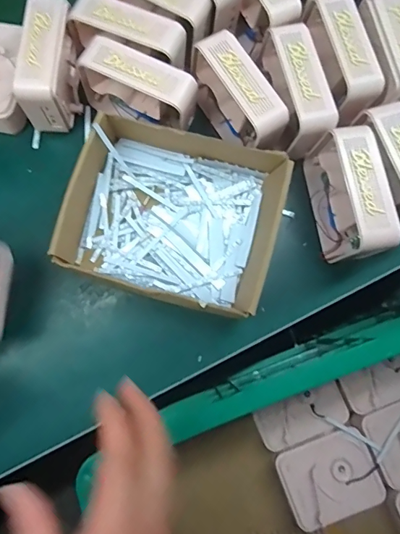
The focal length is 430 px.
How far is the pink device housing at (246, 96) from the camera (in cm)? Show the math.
Edges: (197, 43), (272, 147)
Actual size ≈ 14.5 cm
Size in the image = sqrt((272 - 197)^2 + (147 - 43)^2) = 128 px
Depth = focal length * actual size / size in the image = 430 * 14.5 / 128 = 48.7 cm
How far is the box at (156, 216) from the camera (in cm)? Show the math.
Edges: (66, 188), (276, 240)
Actual size ≈ 24.1 cm
Size in the image = sqrt((276 - 66)^2 + (240 - 188)^2) = 216 px
Depth = focal length * actual size / size in the image = 430 * 24.1 / 216 = 48.0 cm
